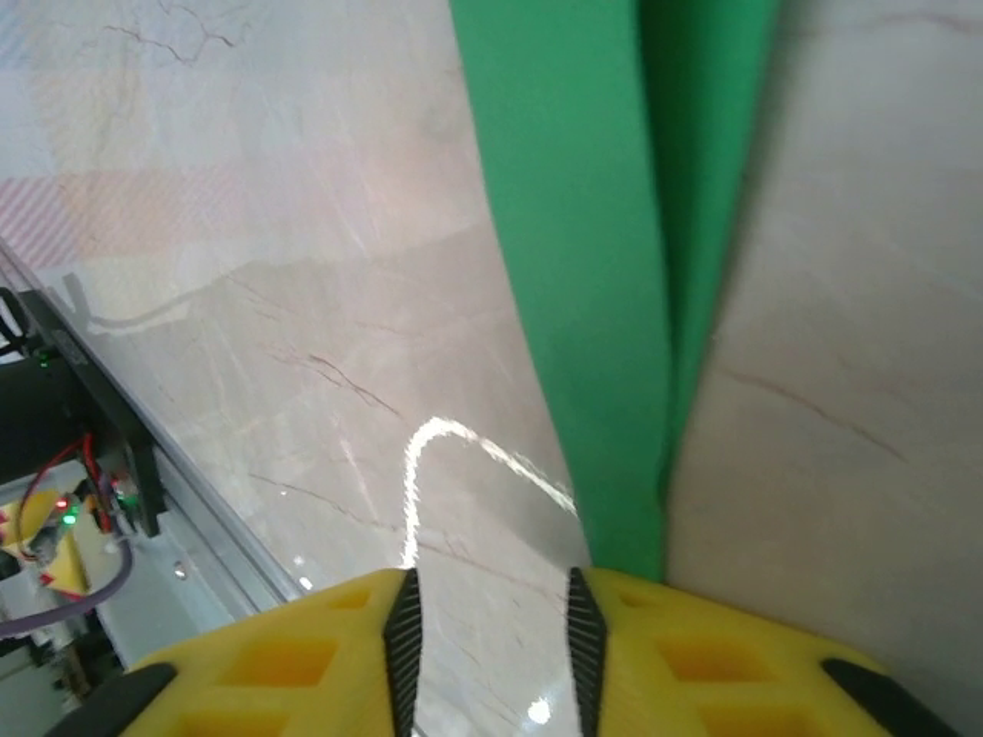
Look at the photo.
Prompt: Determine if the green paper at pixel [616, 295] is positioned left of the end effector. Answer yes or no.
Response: No.

